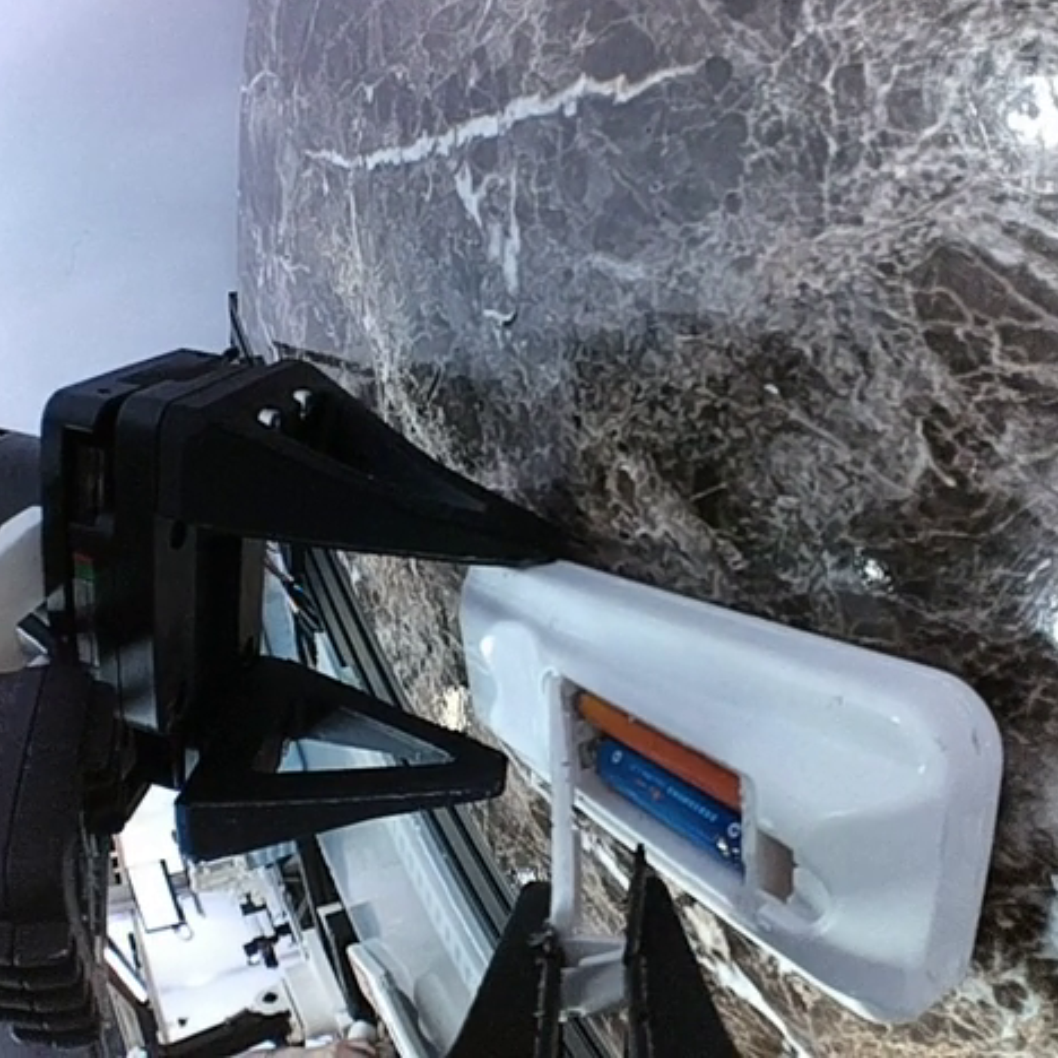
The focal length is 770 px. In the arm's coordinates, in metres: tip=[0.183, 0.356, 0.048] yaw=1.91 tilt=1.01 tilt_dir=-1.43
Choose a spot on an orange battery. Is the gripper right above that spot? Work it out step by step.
Orange battery: pixel (658, 749)
Spot straight below the gripper: (720, 849)
Error right in the image ≈ -0.016 m
Error up in the image ≈ 0.010 m
Image right, in the arm's axes = (cos(yaw), sin(yaw)) = (cos(1.91), sin(1.91)) = (-0.333, 0.943)
Image up, in the arm's axes = (-sin(yaw), cos(yaw)) = (-0.943, -0.333)
Move = error right * image right + error up * image up = -0.016 * (-0.333, 0.943) + 0.010 * (-0.943, -0.333) = (-0.004, -0.018) m
Goal = tip + move = (0.183, 0.356) + (-0.004, -0.018) = (0.179, 0.338) m
Distance to move = sqrt((-0.004)^2 + (-0.018)^2) = 0.018 m
Lined up (within 0.02 m)? 0.018 < 0.02, so yes
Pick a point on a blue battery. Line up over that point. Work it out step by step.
Blue battery: pixel (668, 799)
Spot straight below the gripper: (720, 849)
Error right in the image ≈ -0.013 m
Error up in the image ≈ 0.001 m
Image right, in the arm's axes = (cos(yaw), sin(yaw)) = (cos(1.91), sin(1.91)) = (-0.333, 0.943)
Image up, in the arm's axes = (-sin(yaw), cos(yaw)) = (-0.943, -0.333)
Move = error right * image right + error up * image up = -0.013 * (-0.333, 0.943) + 0.001 * (-0.943, -0.333) = (0.003, -0.013) m
Goal = tip + move = (0.183, 0.356) + (0.003, -0.013) = (0.186, 0.343) m
Distance to move = sqrt(0.003^2 + (-0.013)^2) = 0.013 m
Lined up to begin with (within 0.02 m)? 0.013 < 0.02, so yes
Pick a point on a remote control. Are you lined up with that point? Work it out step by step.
Remote control: pixel (837, 722)
Spot straight below the gripper: (720, 849)
Error right in the image ≈ 0.017 m
Error up in the image ≈ 0.030 m
Image right, in the arm's axes = (cos(yaw), sin(yaw)) = (cos(1.91), sin(1.91)) = (-0.333, 0.943)
Image up, in the arm's axes = (-sin(yaw), cos(yaw)) = (-0.943, -0.333)
Move = error right * image right + error up * image up = 0.017 * (-0.333, 0.943) + 0.030 * (-0.943, -0.333) = (-0.034, 0.006) m
Goal = tip + move = (0.183, 0.356) + (-0.034, 0.006) = (0.149, 0.362) m
Distance to move = sqrt((-0.034)^2 + 0.006^2) = 0.035 m
Lined up (within 0.02 m)? 0.035 >= 0.02, so no
